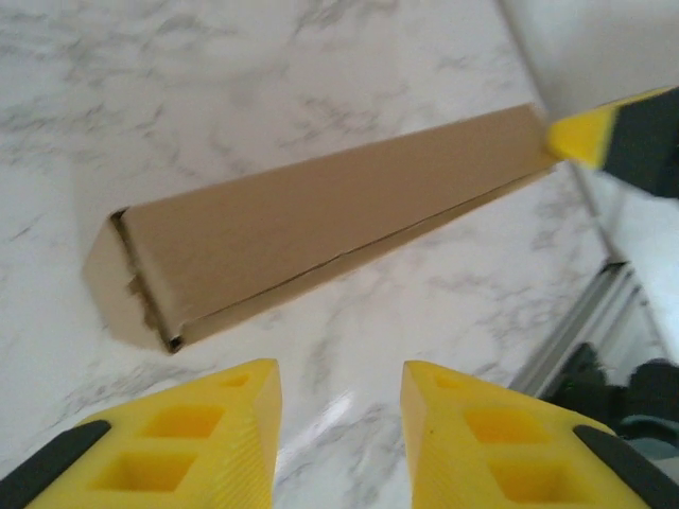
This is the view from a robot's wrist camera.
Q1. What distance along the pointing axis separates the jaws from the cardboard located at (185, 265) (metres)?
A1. Roughly 0.050 metres ahead of the tips.

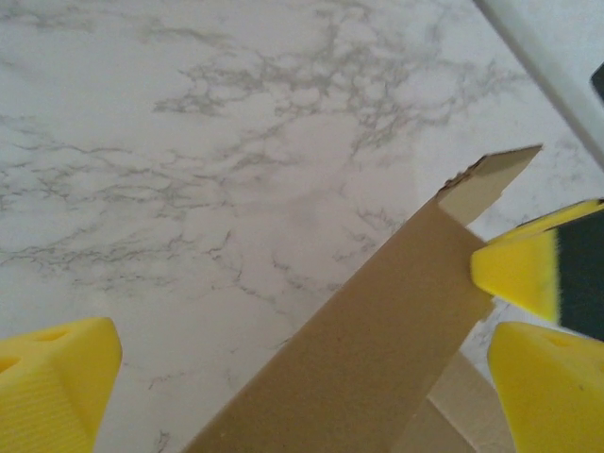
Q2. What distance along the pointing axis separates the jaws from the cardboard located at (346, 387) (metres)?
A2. Roughly 0.025 metres ahead of the tips.

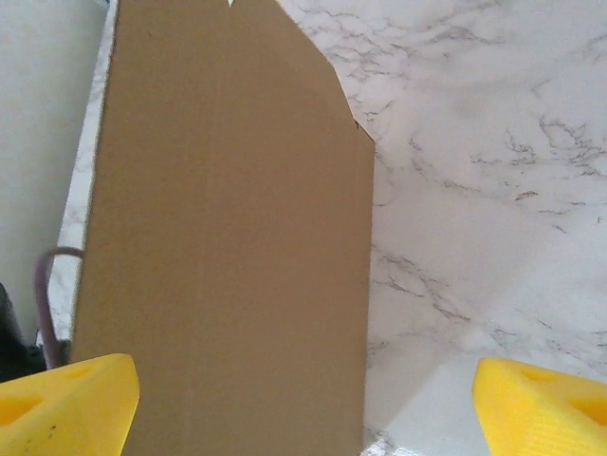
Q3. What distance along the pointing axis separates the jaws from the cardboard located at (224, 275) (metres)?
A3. Roughly 0.084 metres ahead of the tips.

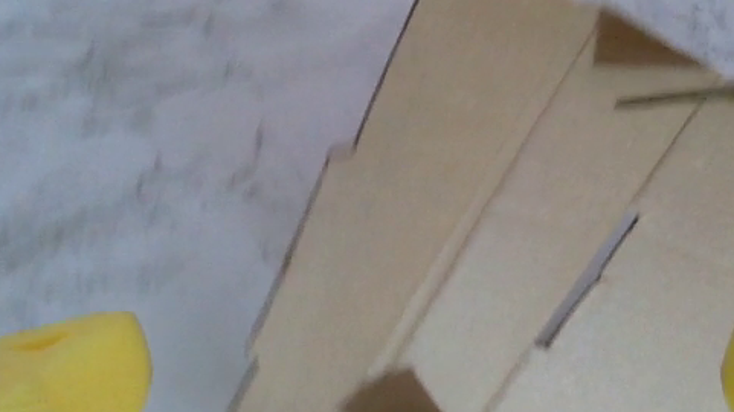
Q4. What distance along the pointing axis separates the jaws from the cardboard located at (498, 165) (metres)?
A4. Roughly 0.067 metres ahead of the tips.

